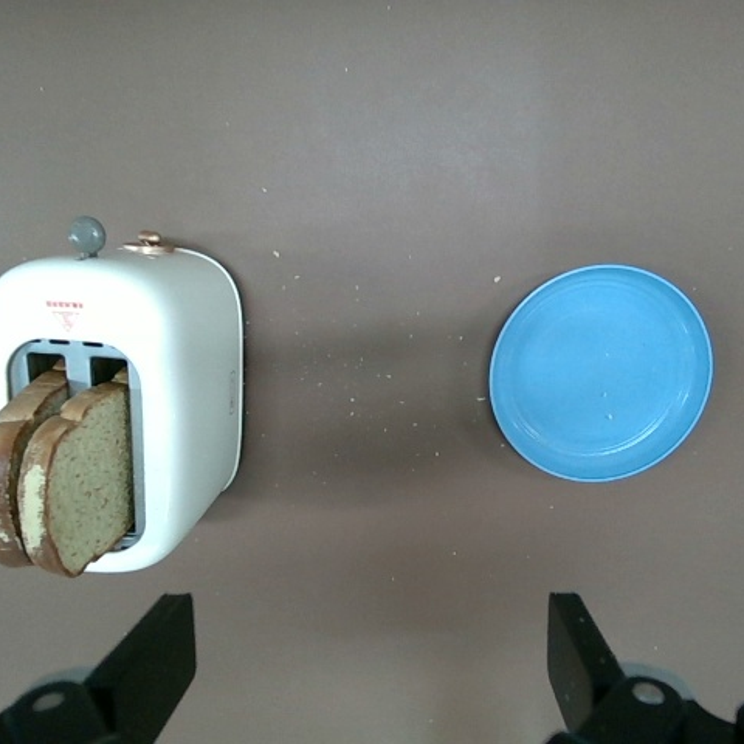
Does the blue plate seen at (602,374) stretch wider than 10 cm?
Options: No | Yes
Yes
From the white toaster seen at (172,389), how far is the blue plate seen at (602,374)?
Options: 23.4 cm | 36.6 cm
36.6 cm
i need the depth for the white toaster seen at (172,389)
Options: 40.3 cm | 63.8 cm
40.3 cm
